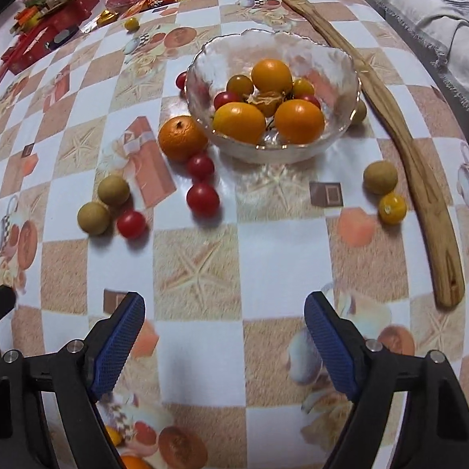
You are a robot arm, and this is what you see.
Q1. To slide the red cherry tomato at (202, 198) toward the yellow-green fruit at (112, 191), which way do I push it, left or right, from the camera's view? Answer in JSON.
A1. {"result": "left"}

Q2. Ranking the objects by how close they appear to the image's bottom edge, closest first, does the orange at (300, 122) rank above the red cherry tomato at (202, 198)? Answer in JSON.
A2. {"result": "no"}

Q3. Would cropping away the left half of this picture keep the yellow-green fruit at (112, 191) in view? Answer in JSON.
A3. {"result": "no"}

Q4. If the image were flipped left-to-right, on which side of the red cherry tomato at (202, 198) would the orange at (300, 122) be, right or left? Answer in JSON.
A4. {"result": "left"}

